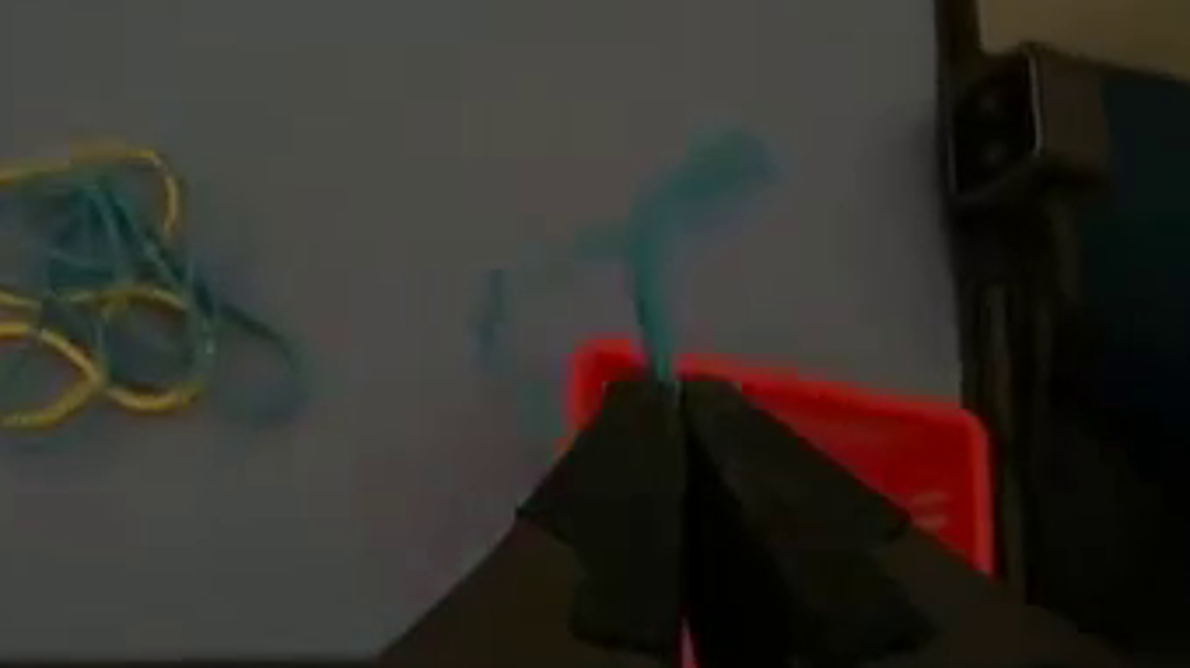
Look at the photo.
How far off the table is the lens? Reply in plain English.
The camera is 31.4 cm above the table.
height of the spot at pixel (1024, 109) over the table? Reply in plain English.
Measured up from the table, the spot at pixel (1024, 109) is at 4.5 cm.
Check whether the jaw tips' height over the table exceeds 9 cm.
Yes.
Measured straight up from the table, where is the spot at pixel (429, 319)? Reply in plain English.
The spot at pixel (429, 319) is 0.0 cm above the table.
